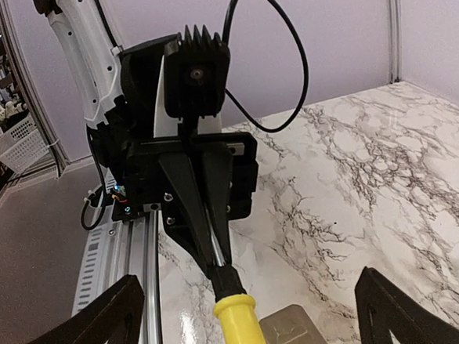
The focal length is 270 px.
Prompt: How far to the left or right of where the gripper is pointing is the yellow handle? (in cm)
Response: The off-center distance of the yellow handle from the gripper centerline is 0.4 cm to the left.

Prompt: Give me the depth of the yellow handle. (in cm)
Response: The yellow handle lies at roughly 9.1 cm from the camera.

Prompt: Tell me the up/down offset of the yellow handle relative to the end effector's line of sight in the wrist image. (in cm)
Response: In the eye-in-hand camera, the up/down gap between the gripper's aim and the yellow handle is 1.1 cm down.

